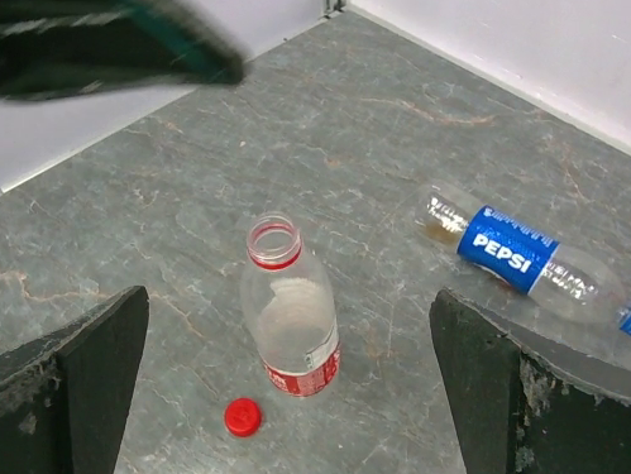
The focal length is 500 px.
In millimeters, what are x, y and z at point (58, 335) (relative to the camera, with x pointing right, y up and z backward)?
(-55, -21, -104)

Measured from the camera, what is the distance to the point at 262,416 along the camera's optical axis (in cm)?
43.6

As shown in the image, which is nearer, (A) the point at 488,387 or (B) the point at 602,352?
(A) the point at 488,387

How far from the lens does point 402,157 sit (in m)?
0.620

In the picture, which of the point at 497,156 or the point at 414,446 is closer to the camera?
the point at 414,446

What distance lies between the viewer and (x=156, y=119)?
699mm

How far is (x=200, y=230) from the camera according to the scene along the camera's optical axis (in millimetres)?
569

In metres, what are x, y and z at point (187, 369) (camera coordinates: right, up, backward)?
(-0.122, -0.127, -0.467)

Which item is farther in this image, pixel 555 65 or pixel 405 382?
pixel 555 65

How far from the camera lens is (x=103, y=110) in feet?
2.398

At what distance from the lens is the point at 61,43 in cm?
14.4

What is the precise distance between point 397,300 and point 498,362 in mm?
401

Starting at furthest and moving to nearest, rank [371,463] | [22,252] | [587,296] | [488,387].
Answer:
[22,252] → [587,296] → [371,463] → [488,387]

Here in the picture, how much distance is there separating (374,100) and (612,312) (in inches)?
15.66

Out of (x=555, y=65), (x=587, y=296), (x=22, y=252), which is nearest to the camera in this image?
(x=587, y=296)

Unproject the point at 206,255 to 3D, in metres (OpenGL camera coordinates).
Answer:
(-0.121, -0.021, -0.547)

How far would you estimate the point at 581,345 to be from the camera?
1.510 ft

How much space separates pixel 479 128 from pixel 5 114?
0.628 metres

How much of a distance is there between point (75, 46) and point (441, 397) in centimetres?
39.9

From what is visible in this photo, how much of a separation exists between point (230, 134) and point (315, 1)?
0.372 metres

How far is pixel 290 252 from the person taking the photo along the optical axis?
0.911ft

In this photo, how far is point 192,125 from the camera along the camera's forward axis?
26.97 inches

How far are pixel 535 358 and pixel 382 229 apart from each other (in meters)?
0.464
